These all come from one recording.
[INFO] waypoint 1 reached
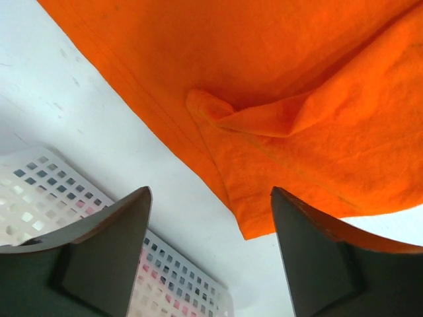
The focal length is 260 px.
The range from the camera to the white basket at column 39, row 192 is 21.6 cm.
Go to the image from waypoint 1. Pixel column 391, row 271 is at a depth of 5.0 cm.
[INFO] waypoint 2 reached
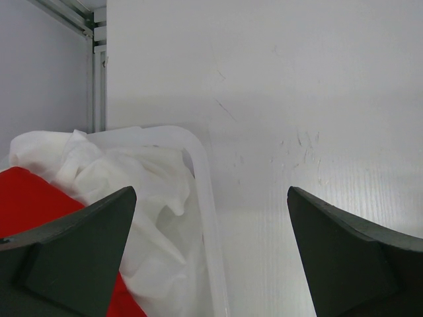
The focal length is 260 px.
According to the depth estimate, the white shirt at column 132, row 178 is 22.4 cm from the camera.
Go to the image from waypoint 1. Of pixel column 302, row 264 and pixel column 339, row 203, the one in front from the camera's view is pixel column 302, row 264.
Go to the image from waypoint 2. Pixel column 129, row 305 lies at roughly 19.6 cm from the camera.
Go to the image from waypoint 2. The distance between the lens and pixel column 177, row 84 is 34.6 cm.
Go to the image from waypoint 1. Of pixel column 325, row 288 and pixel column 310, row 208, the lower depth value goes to pixel column 325, row 288.
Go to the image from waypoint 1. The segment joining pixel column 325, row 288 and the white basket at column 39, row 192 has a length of 22.6 cm.
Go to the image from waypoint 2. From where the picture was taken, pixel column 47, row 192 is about 20.3 cm away.
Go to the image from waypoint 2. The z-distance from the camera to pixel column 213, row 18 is 33.4 cm.
